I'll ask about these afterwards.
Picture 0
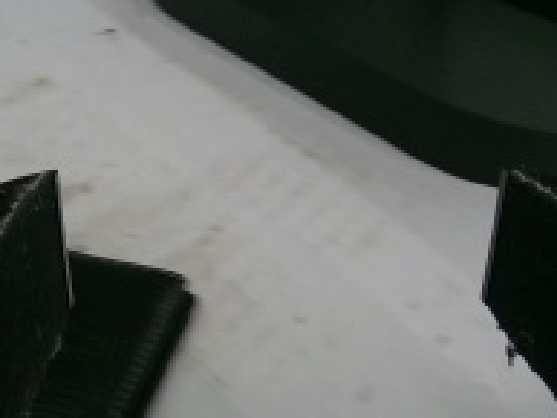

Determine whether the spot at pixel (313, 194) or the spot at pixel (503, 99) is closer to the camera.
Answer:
The spot at pixel (313, 194) is nearer the lens.
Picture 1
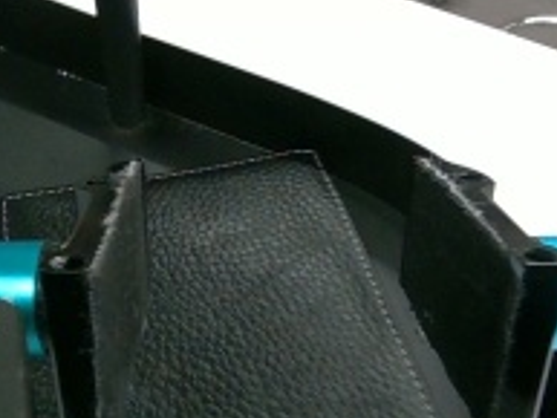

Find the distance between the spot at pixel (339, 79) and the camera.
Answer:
24.4 cm from the camera.
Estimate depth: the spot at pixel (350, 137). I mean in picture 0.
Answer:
I'd say 26.5 cm.
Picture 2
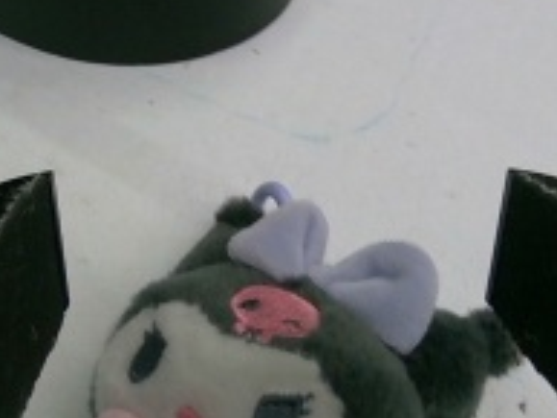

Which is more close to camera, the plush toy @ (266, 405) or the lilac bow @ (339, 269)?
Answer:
It looks like the plush toy is nearer.
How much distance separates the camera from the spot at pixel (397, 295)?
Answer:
The spot at pixel (397, 295) sits about 13.7 cm away.
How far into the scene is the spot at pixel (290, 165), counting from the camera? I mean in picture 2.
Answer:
I'd say 21.8 cm.
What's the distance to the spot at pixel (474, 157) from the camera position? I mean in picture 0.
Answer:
It's about 24.3 cm away.
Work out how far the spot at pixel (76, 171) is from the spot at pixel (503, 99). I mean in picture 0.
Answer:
Best guess: 18.5 cm.
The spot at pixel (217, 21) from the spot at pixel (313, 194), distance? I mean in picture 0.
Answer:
roughly 11.0 cm
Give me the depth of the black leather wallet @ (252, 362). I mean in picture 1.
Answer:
Its depth is about 15.0 cm.
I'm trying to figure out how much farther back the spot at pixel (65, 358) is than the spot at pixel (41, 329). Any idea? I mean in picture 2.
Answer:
6.3 cm.
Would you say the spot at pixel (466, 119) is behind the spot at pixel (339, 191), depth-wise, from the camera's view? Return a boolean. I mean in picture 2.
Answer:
True
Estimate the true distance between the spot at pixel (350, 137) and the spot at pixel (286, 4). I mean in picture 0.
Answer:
About 10.6 cm apart.
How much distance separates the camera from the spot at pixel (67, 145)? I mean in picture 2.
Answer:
20.8 cm from the camera.
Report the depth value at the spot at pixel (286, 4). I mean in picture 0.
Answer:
Around 33.4 cm.
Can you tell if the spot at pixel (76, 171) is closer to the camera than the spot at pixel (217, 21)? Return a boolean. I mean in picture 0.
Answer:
True
